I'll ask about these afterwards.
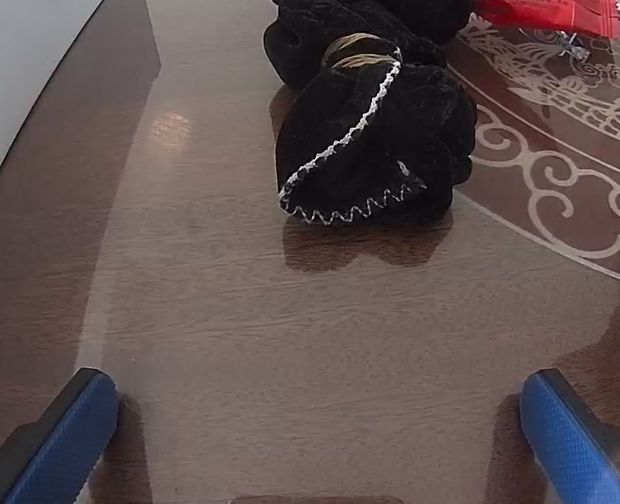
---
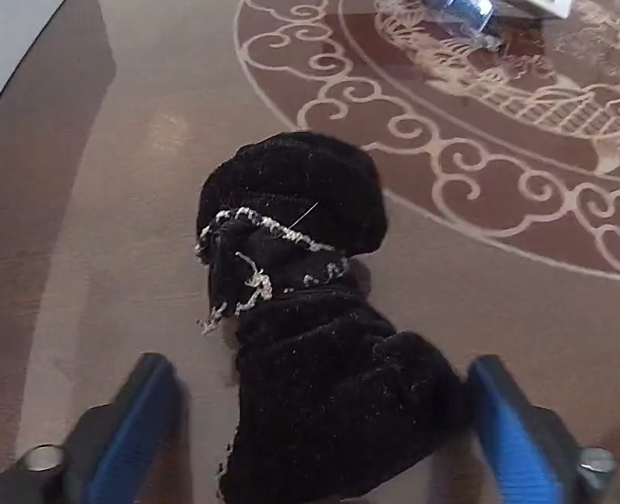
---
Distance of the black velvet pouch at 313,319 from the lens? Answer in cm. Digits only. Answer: 10.0
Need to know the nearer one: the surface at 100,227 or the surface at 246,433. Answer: surface at 246,433
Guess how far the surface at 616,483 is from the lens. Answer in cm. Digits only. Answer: 6.4
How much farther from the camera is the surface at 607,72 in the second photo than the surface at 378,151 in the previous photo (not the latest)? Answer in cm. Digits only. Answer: 9.6
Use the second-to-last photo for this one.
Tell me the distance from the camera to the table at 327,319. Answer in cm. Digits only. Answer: 12.8
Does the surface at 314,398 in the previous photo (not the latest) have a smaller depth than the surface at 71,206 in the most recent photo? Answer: Yes
